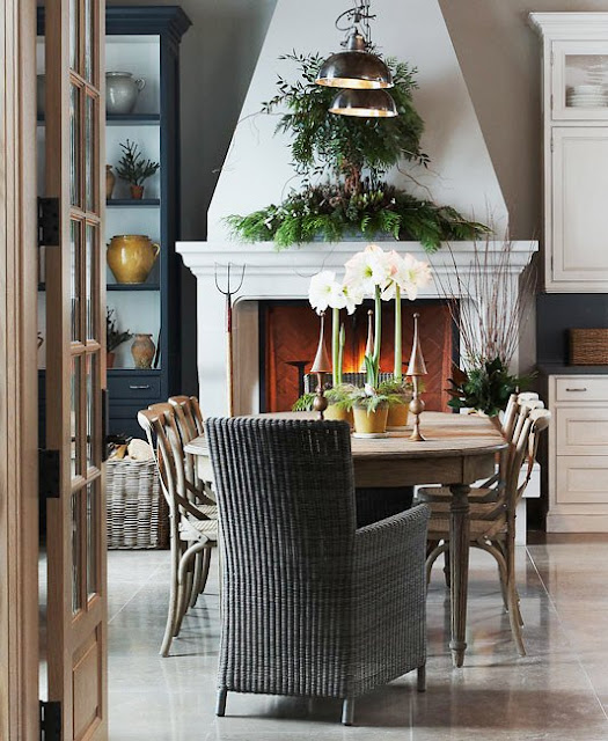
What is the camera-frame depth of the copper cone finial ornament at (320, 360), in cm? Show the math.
Edges: (321, 313), (321, 420)
Actual size across the line of sight: about 38.9 cm
Size in the image = 420 - 313 = 107 px
Focal length: about 1220 px
Distance from the camera = focal length * actual size / size in the image = 1220 * 38.9 / 107 = 443.5 cm
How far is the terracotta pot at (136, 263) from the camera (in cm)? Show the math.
Edges: (105, 254), (159, 254)
Actual size across the line of sight: about 31.2 cm
Size in the image = 159 - 105 = 54 px
Distance from the camera = focal length * actual size / size in the image = 1220 * 31.2 / 54 = 704.9 cm
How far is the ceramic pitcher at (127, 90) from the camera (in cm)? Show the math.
Edges: (122, 71), (122, 115)
Actual size across the line of sight: about 25.6 cm
Size in the image = 115 - 71 = 44 px
Distance from the camera = focal length * actual size / size in the image = 1220 * 25.6 / 44 = 709.8 cm
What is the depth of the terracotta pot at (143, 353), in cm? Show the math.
Edges: (143, 333), (143, 369)
Actual size across the line of sight: about 20.9 cm
Size in the image = 369 - 333 = 36 px
Distance from the camera = focal length * actual size / size in the image = 1220 * 20.9 / 36 = 708.3 cm
